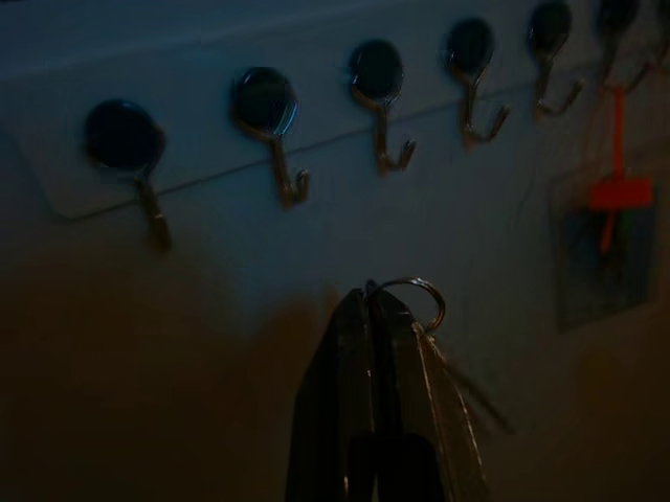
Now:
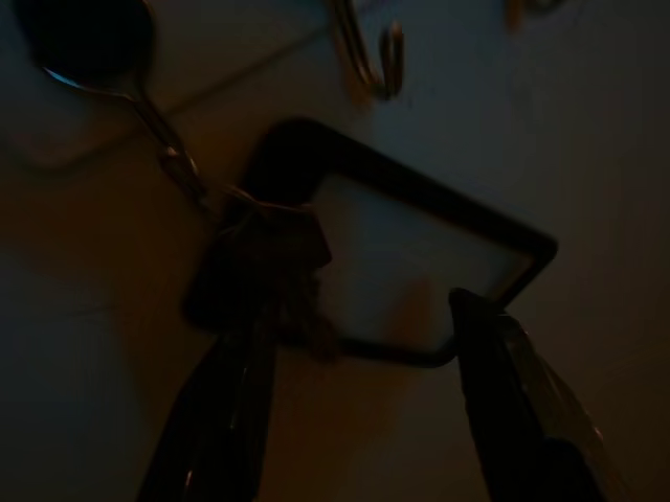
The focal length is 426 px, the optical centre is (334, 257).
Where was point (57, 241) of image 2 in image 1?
[56, 256]
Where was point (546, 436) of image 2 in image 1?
on the gripper
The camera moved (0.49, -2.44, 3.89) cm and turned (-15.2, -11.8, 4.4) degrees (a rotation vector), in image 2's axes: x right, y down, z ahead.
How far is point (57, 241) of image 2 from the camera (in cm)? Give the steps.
Same point in image 1: (56, 256)
Lens distortion: small
With the camera's turn undone = (56, 256) rotated by (15.2, 11.8, -4.4) degrees = (159, 163)
Parallax in x = 159 − 57 = 102 px
Pixels from centre = 159 − 334 = -175 px
Depth = (focal length × move right − pixels from centre × move ahead) ÷ parallax = (426 × 0.49 − (-175) × 3.89) ÷ 102 = (208.74 − (-680.75)) ÷ 102 = 889.49 ÷ 102 = 8.7 cm
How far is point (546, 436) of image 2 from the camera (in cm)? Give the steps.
Same point in image 1: it moves with the camera, so can't triangulate
Depth ≈ 6.5 cm
